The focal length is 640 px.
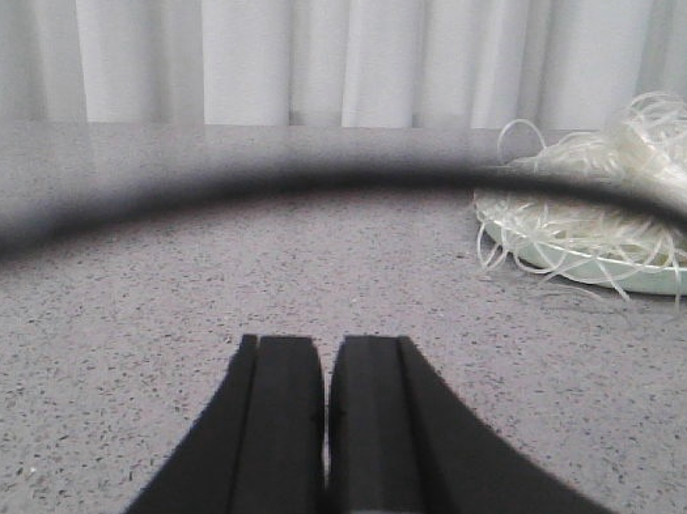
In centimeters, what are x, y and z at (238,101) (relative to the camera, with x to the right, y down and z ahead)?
(-11.4, -16.9, 69.1)

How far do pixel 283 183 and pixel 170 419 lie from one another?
29.4 cm

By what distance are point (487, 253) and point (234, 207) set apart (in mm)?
184

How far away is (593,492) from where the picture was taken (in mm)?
220

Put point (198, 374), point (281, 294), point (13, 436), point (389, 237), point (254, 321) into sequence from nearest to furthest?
point (13, 436) < point (198, 374) < point (254, 321) < point (281, 294) < point (389, 237)

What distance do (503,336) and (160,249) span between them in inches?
8.27

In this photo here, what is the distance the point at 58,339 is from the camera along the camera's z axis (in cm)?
29.8

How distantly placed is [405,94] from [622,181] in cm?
38.0

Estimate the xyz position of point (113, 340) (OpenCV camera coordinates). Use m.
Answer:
(-0.107, 0.039, 0.298)

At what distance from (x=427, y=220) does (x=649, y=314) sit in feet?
0.524

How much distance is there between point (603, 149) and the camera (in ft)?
1.213

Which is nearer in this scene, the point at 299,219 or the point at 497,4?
the point at 299,219

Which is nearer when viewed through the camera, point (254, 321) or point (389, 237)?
point (254, 321)

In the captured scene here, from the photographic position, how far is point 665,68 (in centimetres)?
72.5

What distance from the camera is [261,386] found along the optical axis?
98mm

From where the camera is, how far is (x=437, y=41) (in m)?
0.703

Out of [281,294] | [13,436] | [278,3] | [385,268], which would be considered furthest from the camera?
[278,3]

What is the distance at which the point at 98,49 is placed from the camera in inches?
26.08

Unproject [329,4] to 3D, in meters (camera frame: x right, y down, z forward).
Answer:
(-0.015, -0.264, 0.664)

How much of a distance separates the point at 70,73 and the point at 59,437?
1.840 feet

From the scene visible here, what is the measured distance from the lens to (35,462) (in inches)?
8.89

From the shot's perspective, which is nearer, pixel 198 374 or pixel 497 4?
pixel 198 374

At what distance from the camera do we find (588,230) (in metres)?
0.347
